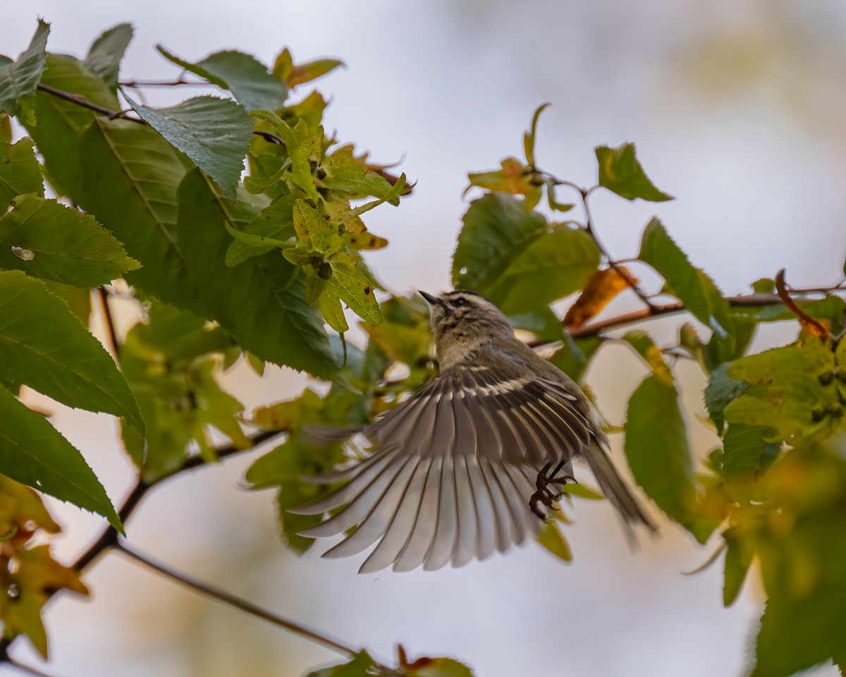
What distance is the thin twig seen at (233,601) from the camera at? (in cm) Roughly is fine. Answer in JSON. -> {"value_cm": 28}
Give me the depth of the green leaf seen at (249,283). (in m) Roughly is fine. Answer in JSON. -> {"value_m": 0.25}
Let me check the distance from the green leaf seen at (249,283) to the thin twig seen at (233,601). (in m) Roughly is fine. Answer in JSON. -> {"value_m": 0.07}
